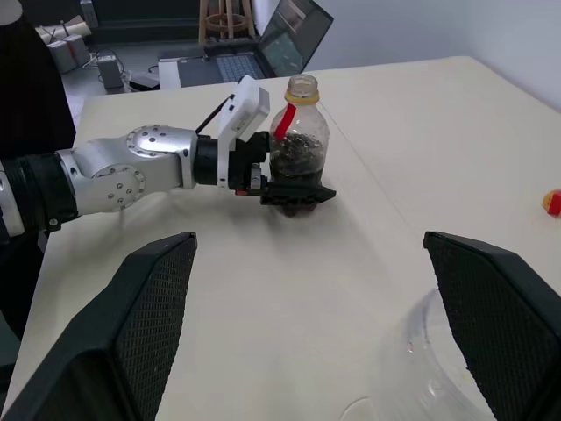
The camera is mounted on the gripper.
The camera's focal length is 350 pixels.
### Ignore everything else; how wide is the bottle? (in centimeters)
6.0cm.

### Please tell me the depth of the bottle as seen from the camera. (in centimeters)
34.9cm.

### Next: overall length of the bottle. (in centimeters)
10.9cm.

